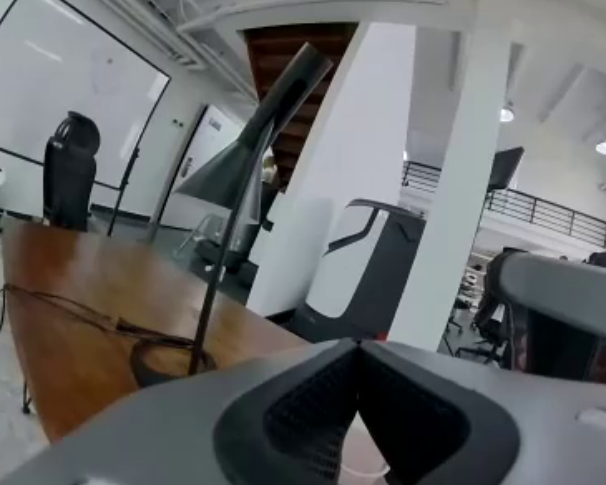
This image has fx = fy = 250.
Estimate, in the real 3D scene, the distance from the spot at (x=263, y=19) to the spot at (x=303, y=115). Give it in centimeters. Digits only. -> 111.2
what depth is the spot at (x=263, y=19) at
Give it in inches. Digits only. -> 71.6
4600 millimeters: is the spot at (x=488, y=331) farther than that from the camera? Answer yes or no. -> no
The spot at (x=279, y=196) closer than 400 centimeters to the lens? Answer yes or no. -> yes
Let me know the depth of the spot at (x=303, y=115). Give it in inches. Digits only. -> 105.9
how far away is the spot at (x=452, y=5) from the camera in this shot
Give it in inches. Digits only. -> 39.9
